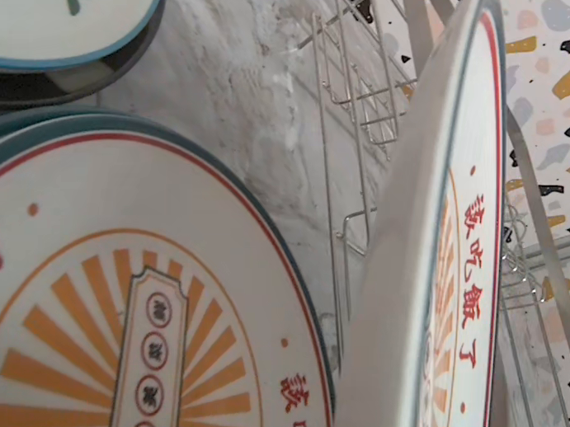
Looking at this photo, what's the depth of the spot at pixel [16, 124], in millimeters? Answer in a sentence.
The range from the camera to the spot at pixel [16, 124] is 161 millimeters.
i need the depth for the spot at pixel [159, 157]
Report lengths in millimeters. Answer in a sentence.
The camera sees the spot at pixel [159, 157] at a depth of 201 millimeters.
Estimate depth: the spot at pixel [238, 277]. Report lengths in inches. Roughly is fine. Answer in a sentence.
The spot at pixel [238, 277] is at a depth of 9 inches.
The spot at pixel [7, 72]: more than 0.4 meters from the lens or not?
Nope.
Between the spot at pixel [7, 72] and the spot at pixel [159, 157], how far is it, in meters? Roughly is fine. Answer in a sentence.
A straight line from the spot at pixel [159, 157] to the spot at pixel [7, 72] would be 0.05 meters long.
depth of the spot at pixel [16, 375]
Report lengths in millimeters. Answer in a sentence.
The spot at pixel [16, 375] appears at a camera distance of 151 millimeters.
